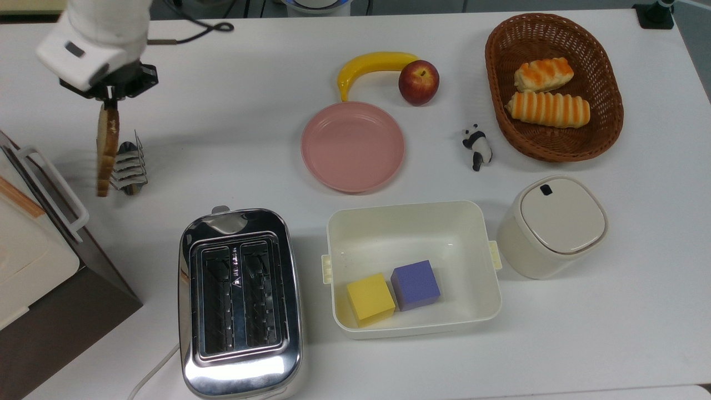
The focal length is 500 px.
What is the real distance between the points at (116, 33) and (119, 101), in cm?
22.8
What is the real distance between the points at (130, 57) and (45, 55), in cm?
9.0
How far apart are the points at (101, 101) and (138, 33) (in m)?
0.220
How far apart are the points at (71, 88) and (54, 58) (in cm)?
13.9
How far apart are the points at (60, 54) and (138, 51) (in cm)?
8.4
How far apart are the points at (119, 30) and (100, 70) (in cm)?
5.6
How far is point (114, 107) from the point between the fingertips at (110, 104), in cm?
1.4
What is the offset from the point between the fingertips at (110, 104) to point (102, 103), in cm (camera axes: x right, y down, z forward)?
-0.2, 0.3, -2.0
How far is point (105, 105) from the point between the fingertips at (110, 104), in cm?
2.2
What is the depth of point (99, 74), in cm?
58.2
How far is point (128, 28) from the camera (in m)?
0.558
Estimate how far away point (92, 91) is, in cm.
71.8
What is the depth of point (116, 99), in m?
0.748
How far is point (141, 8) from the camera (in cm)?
53.6
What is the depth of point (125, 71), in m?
0.644
